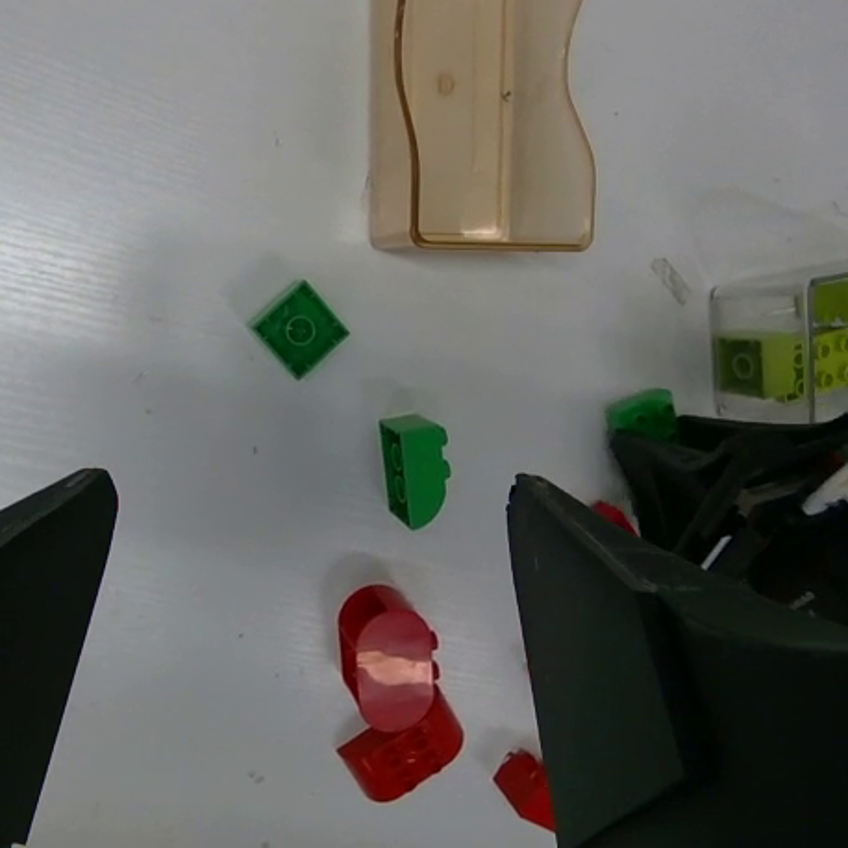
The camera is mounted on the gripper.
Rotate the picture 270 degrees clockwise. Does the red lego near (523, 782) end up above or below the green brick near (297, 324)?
above
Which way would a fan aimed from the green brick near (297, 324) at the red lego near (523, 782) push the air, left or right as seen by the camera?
right
